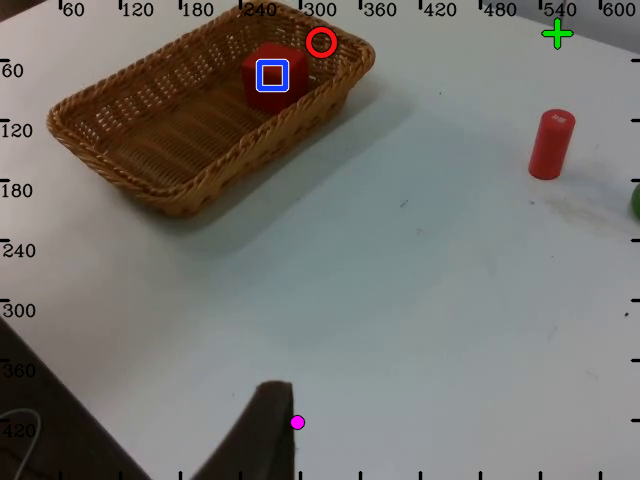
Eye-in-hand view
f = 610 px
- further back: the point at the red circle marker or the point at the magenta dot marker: The point at the red circle marker
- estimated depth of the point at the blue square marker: 0.599 meters
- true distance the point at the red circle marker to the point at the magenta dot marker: 0.421 meters
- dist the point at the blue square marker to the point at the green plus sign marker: 0.367 meters
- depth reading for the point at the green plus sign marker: 0.734 meters
